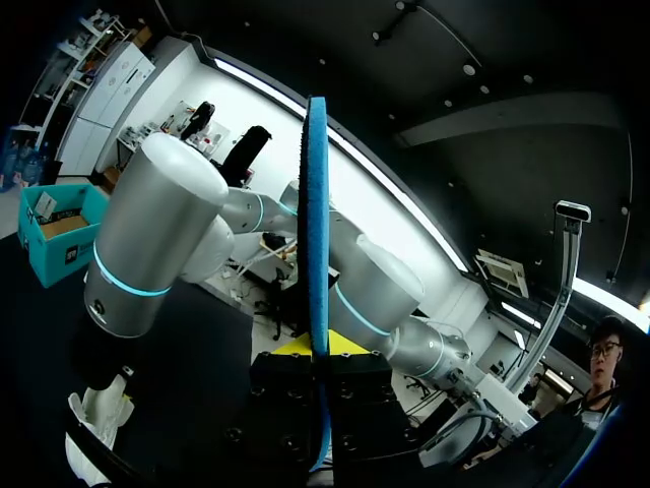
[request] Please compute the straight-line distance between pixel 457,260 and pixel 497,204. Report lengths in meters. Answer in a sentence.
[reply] It comes to 1.58 m.
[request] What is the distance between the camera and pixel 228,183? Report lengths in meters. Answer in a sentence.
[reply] Pixel 228,183 sits about 2.20 m away.
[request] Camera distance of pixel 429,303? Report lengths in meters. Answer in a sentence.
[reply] The camera is 4.20 m from pixel 429,303.
